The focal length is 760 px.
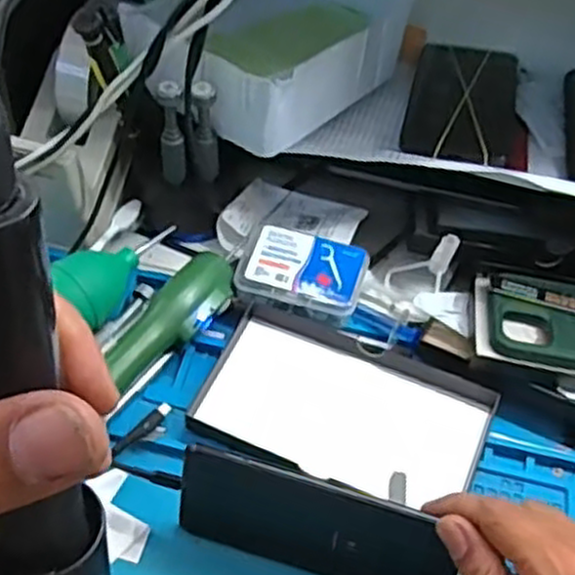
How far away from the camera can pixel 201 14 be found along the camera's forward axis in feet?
1.476

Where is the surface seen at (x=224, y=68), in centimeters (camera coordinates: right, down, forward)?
(-4.0, -13.3, 48.8)

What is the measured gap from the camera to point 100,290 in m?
0.504

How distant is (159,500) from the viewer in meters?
0.455

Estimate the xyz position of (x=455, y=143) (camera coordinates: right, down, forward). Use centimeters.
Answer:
(11.7, -9.8, 55.5)

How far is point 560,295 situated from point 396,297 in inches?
4.40

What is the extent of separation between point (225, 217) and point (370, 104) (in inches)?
5.41

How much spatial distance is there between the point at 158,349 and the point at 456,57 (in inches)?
14.11

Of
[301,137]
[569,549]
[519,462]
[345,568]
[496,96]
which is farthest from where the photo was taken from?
[496,96]

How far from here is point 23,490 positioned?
0.514 feet

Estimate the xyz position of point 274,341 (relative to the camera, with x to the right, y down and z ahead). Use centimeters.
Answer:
(-1.4, 6.0, 83.9)

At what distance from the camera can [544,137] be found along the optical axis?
0.592 m

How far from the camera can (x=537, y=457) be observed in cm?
48.8

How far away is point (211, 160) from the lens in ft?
1.786

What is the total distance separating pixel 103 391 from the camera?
188 mm

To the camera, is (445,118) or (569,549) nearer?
(569,549)

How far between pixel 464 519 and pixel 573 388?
16.0 centimetres

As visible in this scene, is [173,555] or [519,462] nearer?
[173,555]

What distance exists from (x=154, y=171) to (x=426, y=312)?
0.718ft

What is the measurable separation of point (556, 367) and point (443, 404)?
29.2cm

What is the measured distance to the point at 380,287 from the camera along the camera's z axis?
570mm

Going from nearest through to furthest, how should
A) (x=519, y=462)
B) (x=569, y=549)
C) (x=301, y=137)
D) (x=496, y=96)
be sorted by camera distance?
(x=569, y=549) < (x=519, y=462) < (x=301, y=137) < (x=496, y=96)

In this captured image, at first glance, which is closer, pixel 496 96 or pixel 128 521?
pixel 128 521
